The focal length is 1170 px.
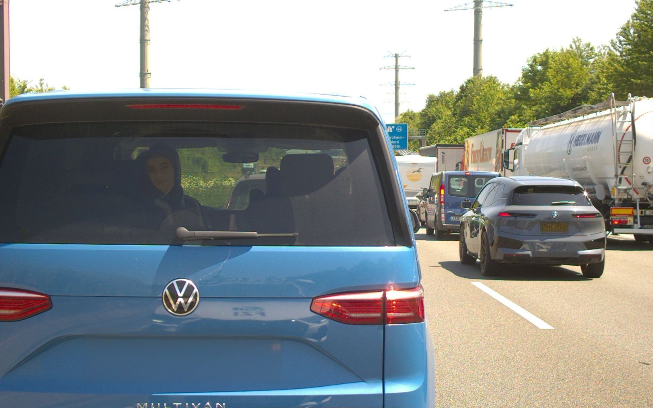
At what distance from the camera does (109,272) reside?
4.08 metres

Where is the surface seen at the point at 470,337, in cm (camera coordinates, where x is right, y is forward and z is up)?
(147, 1165, -137)

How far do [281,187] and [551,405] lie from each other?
4496mm

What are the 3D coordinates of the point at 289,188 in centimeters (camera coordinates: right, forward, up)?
(-13, 424, 4)

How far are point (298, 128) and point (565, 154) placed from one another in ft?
105

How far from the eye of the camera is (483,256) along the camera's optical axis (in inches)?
875

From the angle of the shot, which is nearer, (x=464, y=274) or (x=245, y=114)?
(x=245, y=114)

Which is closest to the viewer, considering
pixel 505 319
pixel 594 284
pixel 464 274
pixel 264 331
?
pixel 264 331

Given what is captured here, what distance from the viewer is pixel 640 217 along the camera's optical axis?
2891 cm

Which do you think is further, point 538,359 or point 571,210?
point 571,210

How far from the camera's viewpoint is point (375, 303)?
412cm

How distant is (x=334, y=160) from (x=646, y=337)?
846cm

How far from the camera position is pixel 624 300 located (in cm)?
1567

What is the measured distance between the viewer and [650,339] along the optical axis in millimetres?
11513

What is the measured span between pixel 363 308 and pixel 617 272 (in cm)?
1725

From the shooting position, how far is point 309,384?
13.6 ft

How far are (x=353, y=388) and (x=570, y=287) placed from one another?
46.1ft

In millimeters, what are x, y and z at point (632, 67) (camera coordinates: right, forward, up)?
(18944, 71601, 8096)

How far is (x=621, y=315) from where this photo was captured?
13736mm

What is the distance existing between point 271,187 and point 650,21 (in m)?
75.1

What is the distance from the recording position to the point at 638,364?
1008 cm

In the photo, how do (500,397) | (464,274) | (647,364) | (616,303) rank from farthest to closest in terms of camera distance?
(464,274) > (616,303) > (647,364) > (500,397)

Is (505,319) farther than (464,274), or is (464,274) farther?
(464,274)
